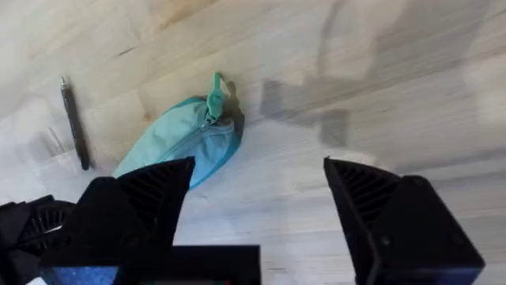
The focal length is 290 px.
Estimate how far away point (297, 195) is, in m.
0.34
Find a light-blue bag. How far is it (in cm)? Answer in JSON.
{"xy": [190, 133], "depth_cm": 28.5}
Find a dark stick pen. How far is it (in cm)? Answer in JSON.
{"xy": [69, 100], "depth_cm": 42.0}
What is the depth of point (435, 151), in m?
0.27
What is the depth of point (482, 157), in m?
0.26
